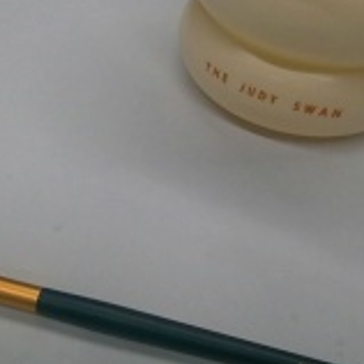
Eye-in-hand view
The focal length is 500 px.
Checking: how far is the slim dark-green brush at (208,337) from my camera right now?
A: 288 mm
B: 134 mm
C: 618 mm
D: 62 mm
B
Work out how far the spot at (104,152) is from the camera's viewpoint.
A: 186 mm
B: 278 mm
A
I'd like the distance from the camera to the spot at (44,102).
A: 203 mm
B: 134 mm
A
